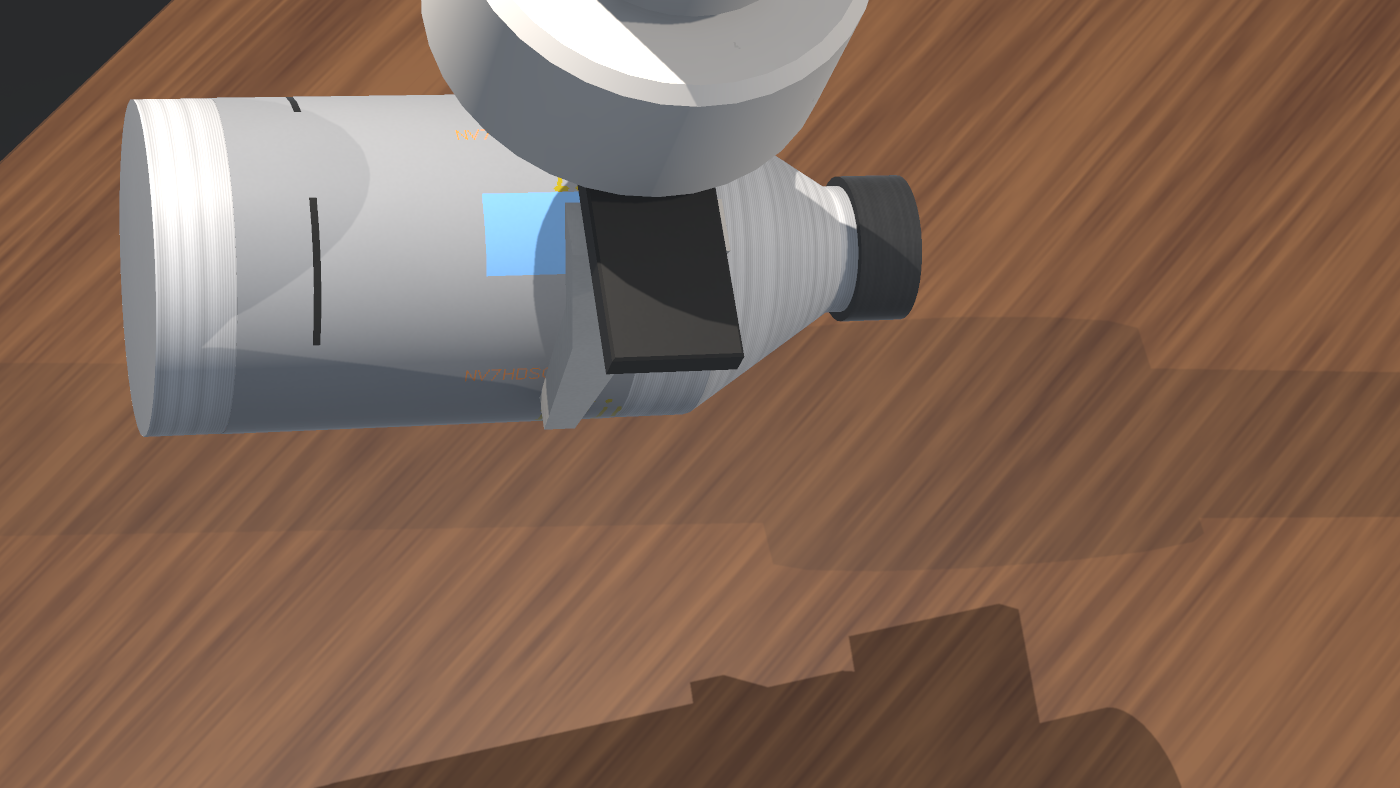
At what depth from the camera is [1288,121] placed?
0.91m

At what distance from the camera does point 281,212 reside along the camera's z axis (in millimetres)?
593

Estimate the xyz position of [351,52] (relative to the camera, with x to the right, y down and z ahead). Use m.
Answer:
(-0.102, -0.100, 0.930)

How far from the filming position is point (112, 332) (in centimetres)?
88.6

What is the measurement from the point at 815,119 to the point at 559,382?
331mm

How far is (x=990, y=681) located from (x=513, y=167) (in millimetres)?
271

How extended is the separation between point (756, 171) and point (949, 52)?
305mm

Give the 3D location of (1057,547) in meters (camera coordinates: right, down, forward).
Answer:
(0.095, 0.041, 0.844)

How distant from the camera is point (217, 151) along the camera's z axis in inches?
23.46

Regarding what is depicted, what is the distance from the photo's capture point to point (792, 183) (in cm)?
63.8

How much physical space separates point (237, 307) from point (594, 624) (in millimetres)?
265

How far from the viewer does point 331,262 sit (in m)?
0.59

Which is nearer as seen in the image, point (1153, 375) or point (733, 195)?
point (733, 195)

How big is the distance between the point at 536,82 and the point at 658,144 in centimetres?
2.3

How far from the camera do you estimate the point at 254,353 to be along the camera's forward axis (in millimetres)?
596

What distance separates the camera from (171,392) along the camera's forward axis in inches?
23.51

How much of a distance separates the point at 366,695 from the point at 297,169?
0.26 metres

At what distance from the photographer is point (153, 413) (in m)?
0.60

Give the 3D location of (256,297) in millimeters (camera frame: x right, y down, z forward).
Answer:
(-83, -18, 591)

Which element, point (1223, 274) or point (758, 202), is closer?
point (758, 202)
